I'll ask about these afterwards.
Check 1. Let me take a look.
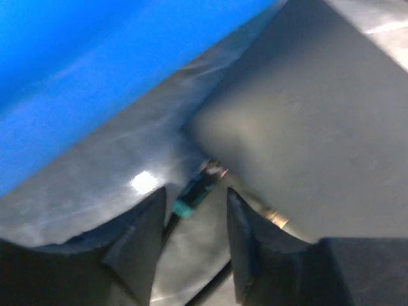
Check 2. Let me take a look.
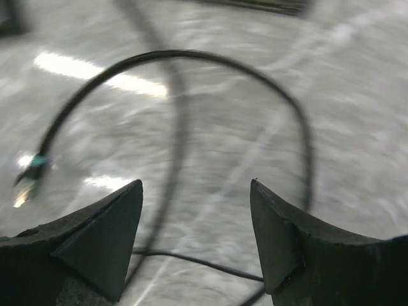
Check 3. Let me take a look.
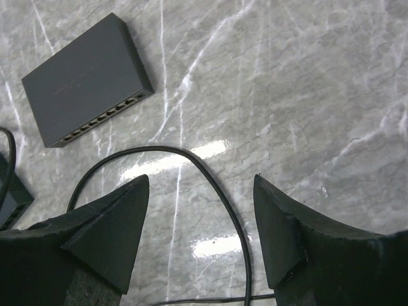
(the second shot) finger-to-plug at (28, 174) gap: 18.1 centimeters
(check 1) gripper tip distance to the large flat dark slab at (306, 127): 7.1 centimeters
